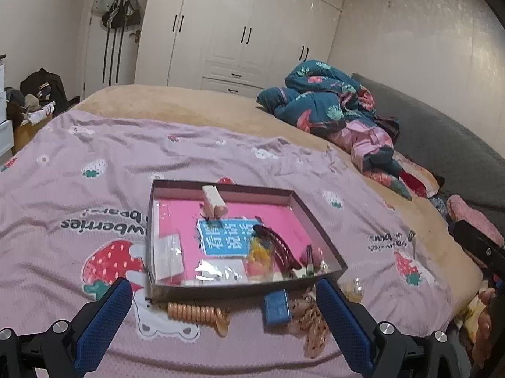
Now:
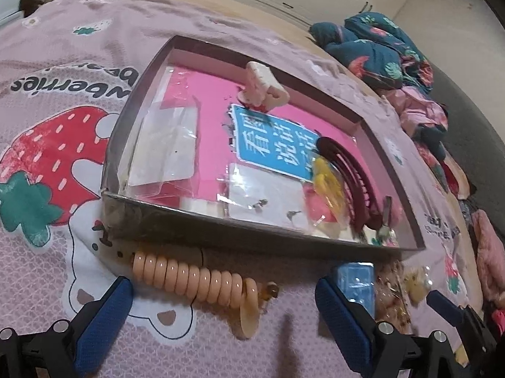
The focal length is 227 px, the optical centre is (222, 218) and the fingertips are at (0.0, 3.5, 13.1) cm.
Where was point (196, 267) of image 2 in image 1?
[194, 306]
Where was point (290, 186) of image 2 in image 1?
[236, 262]
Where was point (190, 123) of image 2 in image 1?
[177, 245]
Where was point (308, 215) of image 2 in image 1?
[247, 274]
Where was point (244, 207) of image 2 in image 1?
[210, 279]
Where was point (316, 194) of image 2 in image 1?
[252, 262]
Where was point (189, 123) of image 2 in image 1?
[176, 245]
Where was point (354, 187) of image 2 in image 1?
[279, 249]
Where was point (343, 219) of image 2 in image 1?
[269, 271]
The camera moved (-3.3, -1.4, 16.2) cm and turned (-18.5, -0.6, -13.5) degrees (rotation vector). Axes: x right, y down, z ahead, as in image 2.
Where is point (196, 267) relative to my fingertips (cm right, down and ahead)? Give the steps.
Match in image 1: (194, 306)
Lens distortion: too large to triangulate
Depth ≈ 10.8 cm
Right of the camera = (x − centre x) × depth ÷ focal length = (196 − 222) × 10.8 ÷ 227 = -1.2 cm
Down from the camera = (y − centre y) × depth ÷ focal length = (267 − 218) × 10.8 ÷ 227 = 2.3 cm
From the fingertips = (right, down, depth) − fingertips = (-1.2, 2.3, 10.8) − (0.0, 3.5, 13.1) = (-1.2, -1.2, -2.3) cm
Is that point where the fingertips would close? maybe
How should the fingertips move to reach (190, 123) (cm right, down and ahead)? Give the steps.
Match in image 1: (177, 245)
Lens distortion: too large to triangulate
Depth ≈ 14.0 cm
Right of the camera ≈ -2.1 cm
Down from the camera ≈ -6.2 cm
From the fingertips = (right, down, depth) − fingertips = (-2.1, -6.2, 14.0) − (0.0, 3.5, 13.1) = (-2.1, -9.7, 0.9) cm
Is that point where the fingertips would close? no
